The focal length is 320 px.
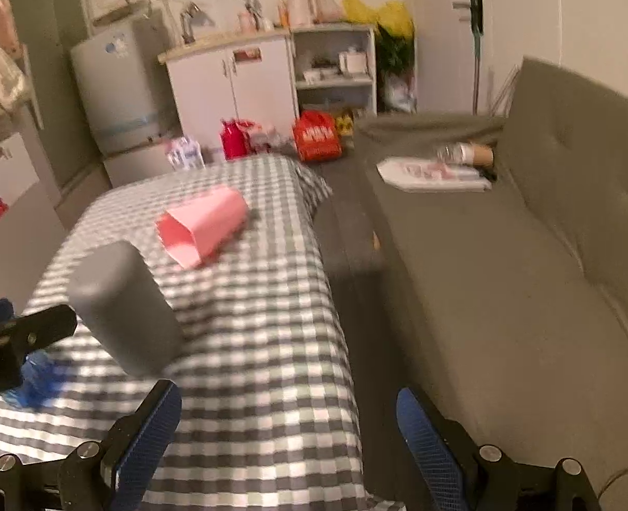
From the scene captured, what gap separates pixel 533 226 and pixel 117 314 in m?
0.934

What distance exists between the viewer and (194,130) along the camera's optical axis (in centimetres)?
179.1

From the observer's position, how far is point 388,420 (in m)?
0.674

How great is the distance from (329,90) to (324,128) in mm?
412

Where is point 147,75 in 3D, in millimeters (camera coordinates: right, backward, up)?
(-919, -1461, 1086)

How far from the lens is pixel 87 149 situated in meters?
1.595

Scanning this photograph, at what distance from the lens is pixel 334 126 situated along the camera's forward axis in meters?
1.754

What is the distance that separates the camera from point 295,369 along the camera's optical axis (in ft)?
0.764

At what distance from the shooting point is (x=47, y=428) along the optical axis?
0.597 ft

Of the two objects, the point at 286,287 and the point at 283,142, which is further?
the point at 283,142

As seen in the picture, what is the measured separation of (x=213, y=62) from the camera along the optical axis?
1.551 meters

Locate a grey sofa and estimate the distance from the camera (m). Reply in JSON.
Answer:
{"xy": [550, 272], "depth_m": 0.595}

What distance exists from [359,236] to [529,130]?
2.526 ft

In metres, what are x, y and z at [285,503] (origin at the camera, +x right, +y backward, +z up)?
(-0.015, -0.154, -0.152)

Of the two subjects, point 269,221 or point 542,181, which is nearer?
point 269,221

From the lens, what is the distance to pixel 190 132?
70.75 inches

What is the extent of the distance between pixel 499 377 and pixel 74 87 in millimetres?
2390

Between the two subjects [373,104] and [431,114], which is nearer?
[431,114]
